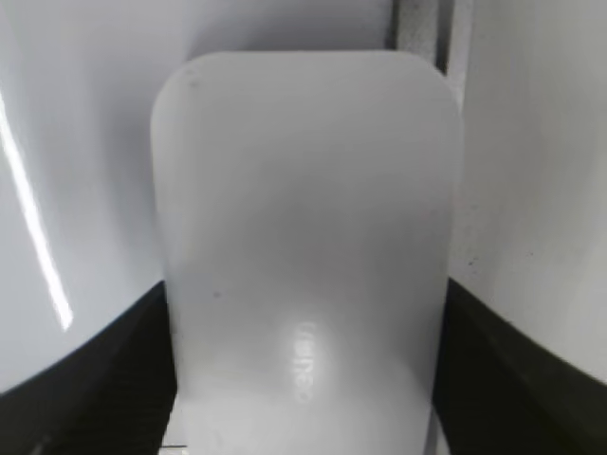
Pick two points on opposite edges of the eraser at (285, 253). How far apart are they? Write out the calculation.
True size ≈ 5.8 cm
Endpoints: (165, 253), (447, 253)
Size in pixels = 447 - 165 = 282 px
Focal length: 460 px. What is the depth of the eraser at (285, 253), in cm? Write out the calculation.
Distance = focal length × true size / size in pixels = 460 × 5.8 / 282 = 9.5 cm
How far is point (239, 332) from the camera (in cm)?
10.1
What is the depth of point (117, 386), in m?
0.081
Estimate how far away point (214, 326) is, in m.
0.100
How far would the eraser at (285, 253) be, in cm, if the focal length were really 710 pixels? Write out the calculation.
Distance = focal length × true size / size in pixels = 710 × 5.8 / 282 = 14.6 cm
